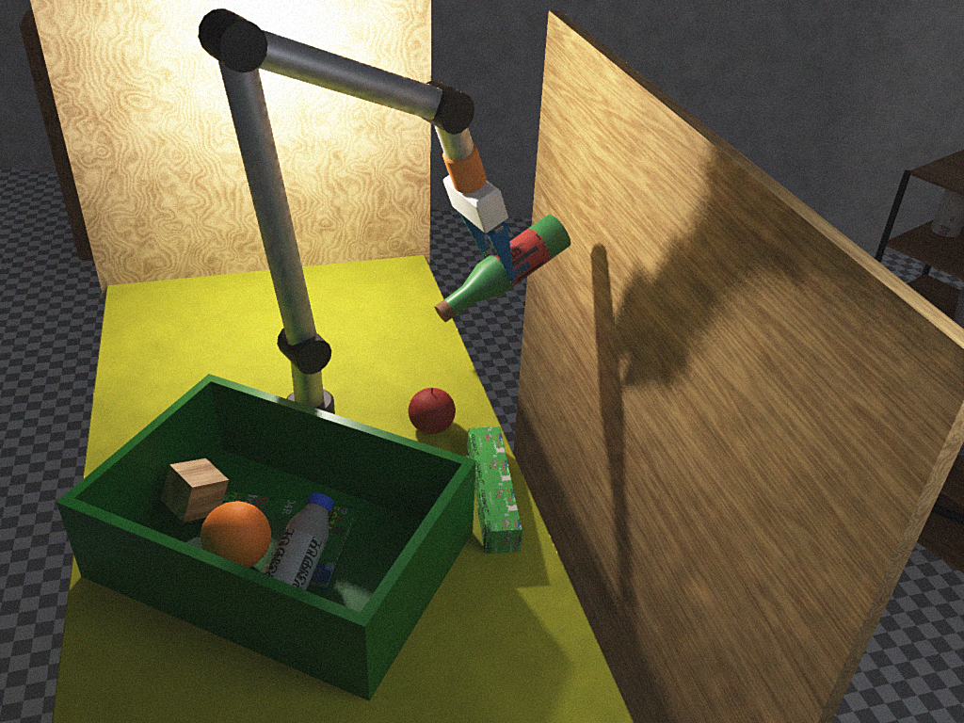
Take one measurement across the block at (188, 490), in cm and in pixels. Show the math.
True size ~ 7.0 cm
Edge pixels: (170, 509), (213, 466)
Apparent size = sqrt((213 - 170)**2 + (509 - 466)**2) = 61 px
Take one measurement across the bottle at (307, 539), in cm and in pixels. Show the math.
True size ~ 4.5 cm
Edge pixels: (285, 530), (323, 546)
Apparent size = sqrt((323 - 285)**2 + (546 - 530)**2) = 41 px
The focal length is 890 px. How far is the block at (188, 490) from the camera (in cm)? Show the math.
Distance from the camera = focal length * true size / apparent size = 890 * 7.0 / 61 = 102.1 cm
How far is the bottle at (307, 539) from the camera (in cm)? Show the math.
Distance from the camera = focal length * true size / apparent size = 890 * 4.5 / 41 = 97.7 cm
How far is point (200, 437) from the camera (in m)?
1.151
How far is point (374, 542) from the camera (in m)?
1.081
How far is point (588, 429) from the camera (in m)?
1.555
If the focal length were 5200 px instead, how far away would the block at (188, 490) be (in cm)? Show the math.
Distance from the camera = focal length * true size / apparent size = 5200 * 7.0 / 61 = 596.7 cm
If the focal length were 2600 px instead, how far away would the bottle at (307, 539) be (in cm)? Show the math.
Distance from the camera = focal length * true size / apparent size = 2600 * 4.5 / 41 = 285.4 cm
